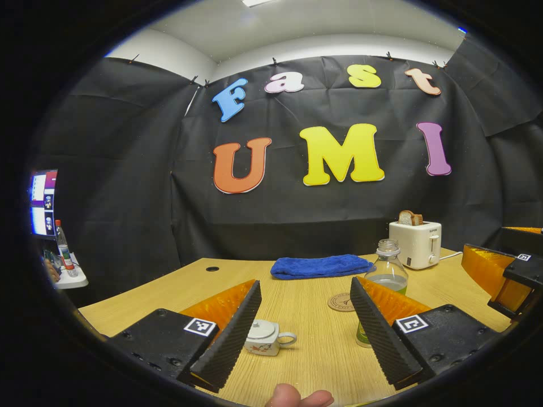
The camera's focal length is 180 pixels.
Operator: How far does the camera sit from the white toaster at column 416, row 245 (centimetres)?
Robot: It's about 36.4 centimetres away.
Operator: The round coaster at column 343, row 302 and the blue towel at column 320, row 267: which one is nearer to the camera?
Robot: The round coaster sits closer.
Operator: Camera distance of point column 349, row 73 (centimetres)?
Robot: 67.1 centimetres or so.
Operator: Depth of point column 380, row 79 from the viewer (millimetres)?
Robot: Close to 616 millimetres.
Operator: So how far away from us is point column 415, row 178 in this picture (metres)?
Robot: The depth is 0.559 metres.
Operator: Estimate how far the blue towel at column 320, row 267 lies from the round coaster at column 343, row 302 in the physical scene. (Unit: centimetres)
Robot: 20.8 centimetres
